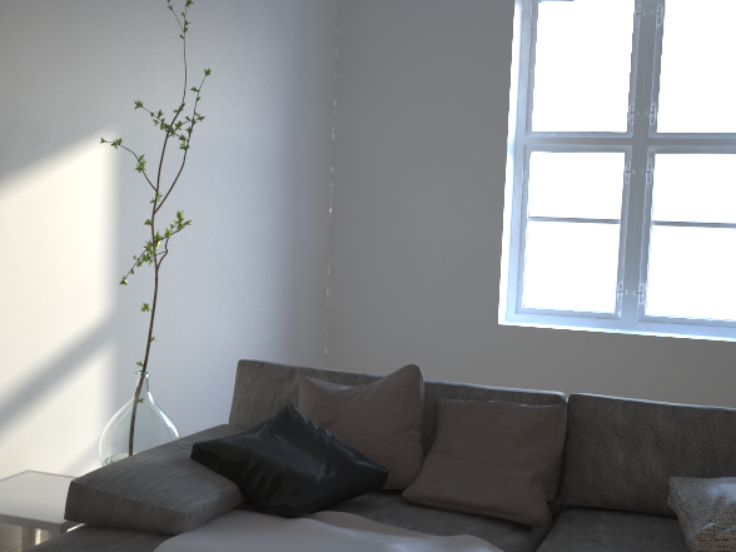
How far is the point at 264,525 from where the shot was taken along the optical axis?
9.20ft

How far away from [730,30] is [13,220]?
12.1 feet

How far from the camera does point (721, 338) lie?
541 centimetres

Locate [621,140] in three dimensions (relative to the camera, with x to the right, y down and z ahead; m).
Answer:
(1.25, -0.67, 5.64)

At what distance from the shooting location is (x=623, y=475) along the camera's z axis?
319 cm

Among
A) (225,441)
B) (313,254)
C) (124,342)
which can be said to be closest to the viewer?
(225,441)

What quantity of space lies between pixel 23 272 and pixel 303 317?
238 cm

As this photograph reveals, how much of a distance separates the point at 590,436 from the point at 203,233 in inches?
77.5

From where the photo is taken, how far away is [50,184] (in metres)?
3.54

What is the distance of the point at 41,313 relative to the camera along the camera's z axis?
353cm

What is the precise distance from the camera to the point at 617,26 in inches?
223

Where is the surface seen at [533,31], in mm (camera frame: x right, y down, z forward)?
(839, -1240, 5774)

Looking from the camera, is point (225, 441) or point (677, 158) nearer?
point (225, 441)

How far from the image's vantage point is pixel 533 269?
19.2 ft

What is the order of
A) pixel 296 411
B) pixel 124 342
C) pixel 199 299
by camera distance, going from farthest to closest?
pixel 199 299 > pixel 124 342 > pixel 296 411

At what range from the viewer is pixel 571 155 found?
5768 mm

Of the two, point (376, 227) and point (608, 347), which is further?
point (376, 227)

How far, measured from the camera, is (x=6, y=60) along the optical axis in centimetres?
330

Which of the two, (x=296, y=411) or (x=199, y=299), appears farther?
(x=199, y=299)

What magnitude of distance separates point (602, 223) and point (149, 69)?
8.60 ft

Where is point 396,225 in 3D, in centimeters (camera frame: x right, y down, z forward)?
(14, -26, 582)

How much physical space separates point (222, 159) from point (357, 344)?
5.26 ft

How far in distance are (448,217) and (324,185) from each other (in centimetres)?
67
